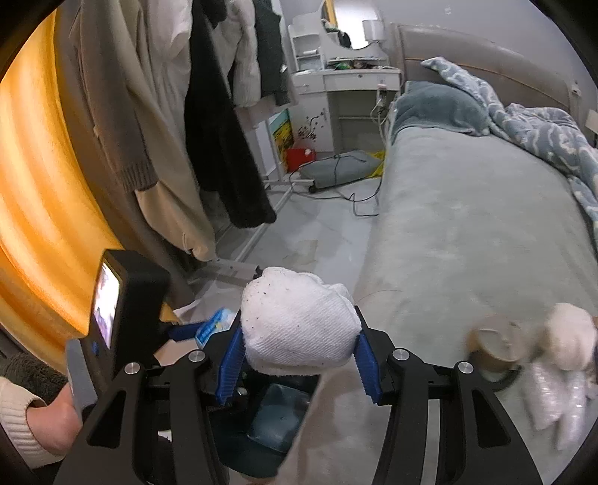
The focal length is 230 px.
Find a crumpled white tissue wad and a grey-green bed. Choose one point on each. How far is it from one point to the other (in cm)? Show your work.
Crumpled white tissue wad: pixel (299, 324), depth ≈ 8.7 cm
Grey-green bed: pixel (467, 224), depth ≈ 24.5 cm
Difference across the image ≈ 23.3 cm
Depth difference = 24.5 - 8.7 = 15.8 cm
Total distance = √(difference across the image² + depth difference²) = √(23.3² + 15.8²) = 28.2 cm
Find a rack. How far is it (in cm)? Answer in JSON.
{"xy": [272, 144], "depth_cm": 121.4}
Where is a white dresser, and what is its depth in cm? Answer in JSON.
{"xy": [336, 78], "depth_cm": 111.0}
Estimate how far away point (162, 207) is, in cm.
47.8
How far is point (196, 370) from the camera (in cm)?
6.4
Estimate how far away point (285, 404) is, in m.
0.48
